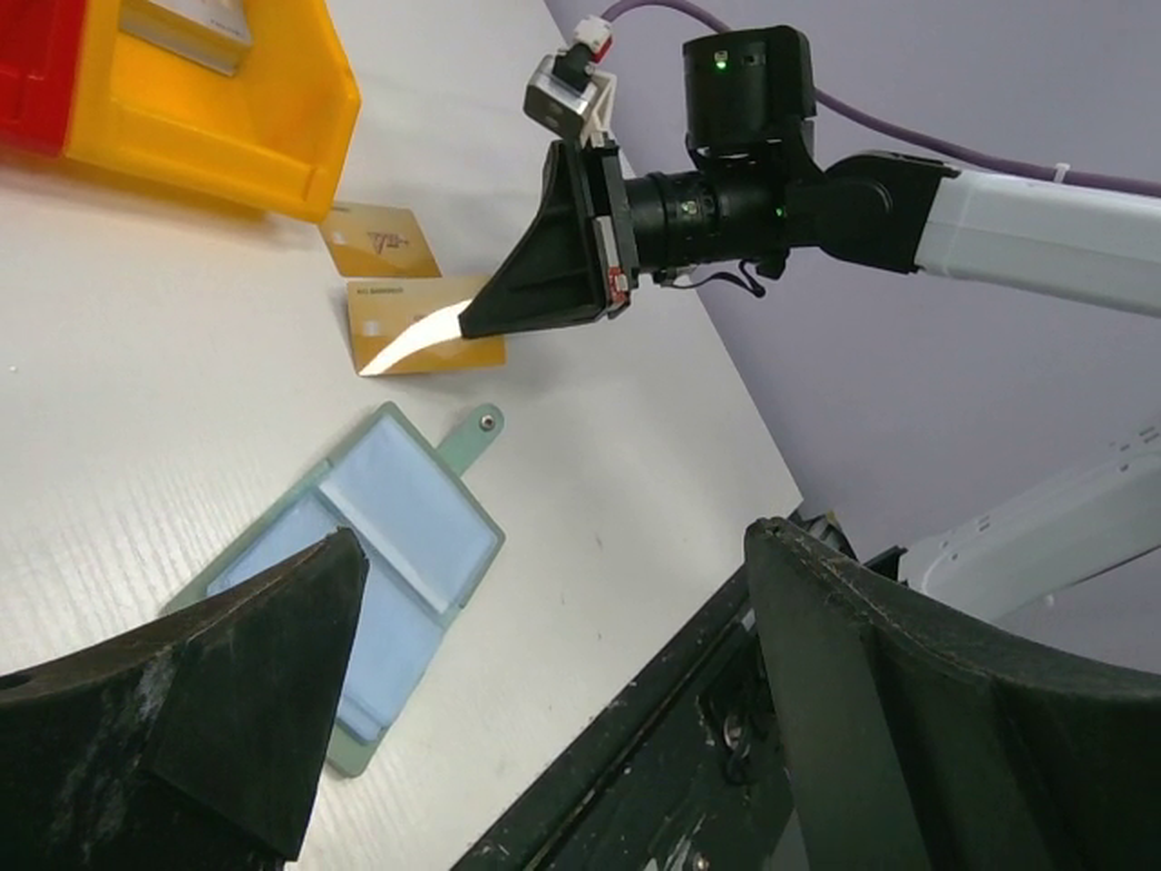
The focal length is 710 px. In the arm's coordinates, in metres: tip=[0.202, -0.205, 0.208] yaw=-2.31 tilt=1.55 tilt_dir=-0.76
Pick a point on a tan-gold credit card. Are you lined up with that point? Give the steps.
Tan-gold credit card: pixel (372, 240)
Going straight down, the gripper lands at: (179, 724)
Gap right in the picture ≈ 0.014 m
Gap up in the picture ≈ 0.295 m
Picture right, in the arm's axes = (cos(yaw), sin(yaw)) = (cos(-2.31), sin(-2.31)) = (-0.674, -0.739)
Picture up, in the arm's axes = (-sin(yaw), cos(yaw)) = (0.739, -0.674)
Move = gap right × picture right + gap up × picture up = 0.014 × (-0.674, -0.739) + 0.295 × (0.739, -0.674) = (0.209, -0.209) m
Target = tip + move = (0.202, -0.205) + (0.209, -0.209) = (0.411, -0.414) m
Distance to move = √(0.209² + (-0.209)²) = 0.296 m
Lined up (within 0.02 m)? 0.296 ≥ 0.02, so no
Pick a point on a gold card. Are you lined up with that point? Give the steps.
Gold card: pixel (381, 307)
Going straight down, the gripper lands at: (179, 724)
Gap right in the picture ≈ 0.029 m
Gap up in the picture ≈ 0.239 m
Picture right, in the arm's axes = (cos(yaw), sin(yaw)) = (cos(-2.31), sin(-2.31)) = (-0.674, -0.739)
Picture up, in the arm's axes = (-sin(yaw), cos(yaw)) = (0.739, -0.674)
Move = gap right × picture right + gap up × picture up = 0.029 × (-0.674, -0.739) + 0.239 × (0.739, -0.674) = (0.157, -0.183) m
Target = tip + move = (0.202, -0.205) + (0.157, -0.183) = (0.359, -0.388) m
Distance to move = √(0.157² + (-0.183)²) = 0.241 m
Lined up (within 0.02 m)? 0.241 ≥ 0.02, so no
